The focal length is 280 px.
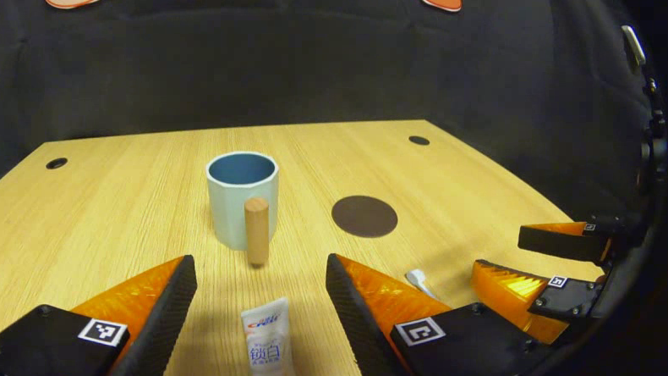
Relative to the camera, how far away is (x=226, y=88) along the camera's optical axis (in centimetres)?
54.7

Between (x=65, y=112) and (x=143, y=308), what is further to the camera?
(x=65, y=112)

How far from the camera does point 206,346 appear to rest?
17.1cm

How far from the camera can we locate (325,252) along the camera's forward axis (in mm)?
296

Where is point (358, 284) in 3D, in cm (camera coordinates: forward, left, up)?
(12.1, -1.4, -5.1)

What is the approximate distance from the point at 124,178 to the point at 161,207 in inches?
4.83

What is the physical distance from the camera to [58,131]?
0.417 meters

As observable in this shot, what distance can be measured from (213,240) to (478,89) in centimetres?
97.1

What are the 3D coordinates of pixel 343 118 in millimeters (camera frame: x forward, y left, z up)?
(711, -31, 208)

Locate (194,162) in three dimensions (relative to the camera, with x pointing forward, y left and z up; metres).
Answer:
(0.426, 0.242, 0.048)

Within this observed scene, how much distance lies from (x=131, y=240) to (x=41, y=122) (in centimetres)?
59.9

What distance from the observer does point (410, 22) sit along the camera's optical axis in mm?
579

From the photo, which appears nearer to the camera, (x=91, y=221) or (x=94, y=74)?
(x=91, y=221)

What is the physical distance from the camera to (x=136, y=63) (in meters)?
0.421

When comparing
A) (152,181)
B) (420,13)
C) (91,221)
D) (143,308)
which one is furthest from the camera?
(420,13)

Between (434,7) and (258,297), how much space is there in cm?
83.4

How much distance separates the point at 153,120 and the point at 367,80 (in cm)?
56.2

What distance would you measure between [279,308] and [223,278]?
0.220 feet

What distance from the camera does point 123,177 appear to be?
1.128ft

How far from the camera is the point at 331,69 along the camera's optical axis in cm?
60.8

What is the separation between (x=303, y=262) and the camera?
27.7 centimetres

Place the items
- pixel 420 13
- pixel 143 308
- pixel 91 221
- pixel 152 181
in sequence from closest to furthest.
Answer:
pixel 143 308 < pixel 91 221 < pixel 152 181 < pixel 420 13

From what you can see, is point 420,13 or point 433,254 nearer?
point 433,254
